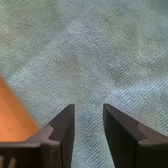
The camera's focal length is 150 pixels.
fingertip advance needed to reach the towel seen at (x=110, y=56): 0.033 m
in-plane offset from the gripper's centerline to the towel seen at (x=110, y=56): right: 0.019 m; up: 0.033 m
